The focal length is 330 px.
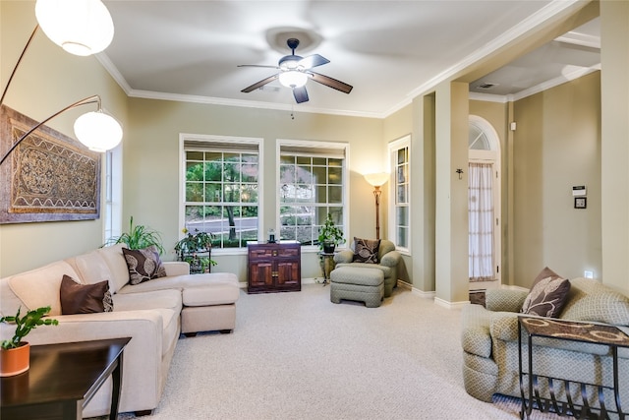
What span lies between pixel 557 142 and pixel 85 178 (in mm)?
6002

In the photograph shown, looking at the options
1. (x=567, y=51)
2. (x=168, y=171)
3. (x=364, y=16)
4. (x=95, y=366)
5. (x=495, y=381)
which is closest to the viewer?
(x=95, y=366)

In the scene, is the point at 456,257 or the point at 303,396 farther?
the point at 456,257

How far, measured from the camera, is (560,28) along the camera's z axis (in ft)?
9.67

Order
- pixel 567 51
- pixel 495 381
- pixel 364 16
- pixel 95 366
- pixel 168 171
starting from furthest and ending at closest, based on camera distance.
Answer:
pixel 168 171 → pixel 567 51 → pixel 364 16 → pixel 495 381 → pixel 95 366

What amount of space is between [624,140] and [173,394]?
11.9ft

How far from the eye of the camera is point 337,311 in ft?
13.6

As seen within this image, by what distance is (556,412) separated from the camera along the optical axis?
6.38ft

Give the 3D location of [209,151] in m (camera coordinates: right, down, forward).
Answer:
(-1.73, -0.96, 5.39)

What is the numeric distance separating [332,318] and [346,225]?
92.3 inches

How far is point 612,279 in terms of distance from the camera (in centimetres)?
239

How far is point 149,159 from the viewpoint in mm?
5062

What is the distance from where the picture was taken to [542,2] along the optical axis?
9.18ft

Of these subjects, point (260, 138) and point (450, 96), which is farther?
point (260, 138)

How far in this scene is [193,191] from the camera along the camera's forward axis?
17.6 feet

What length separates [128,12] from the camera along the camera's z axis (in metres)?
2.97

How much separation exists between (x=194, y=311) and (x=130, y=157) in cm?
294

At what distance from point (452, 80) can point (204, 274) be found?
154 inches

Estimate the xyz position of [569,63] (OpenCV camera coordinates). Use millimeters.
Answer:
(3177, -1824, 4059)

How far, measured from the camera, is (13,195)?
2.25 metres

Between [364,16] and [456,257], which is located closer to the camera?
[364,16]

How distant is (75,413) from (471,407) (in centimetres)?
219

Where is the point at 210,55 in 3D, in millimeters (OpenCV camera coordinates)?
(-1211, -1803, 3807)
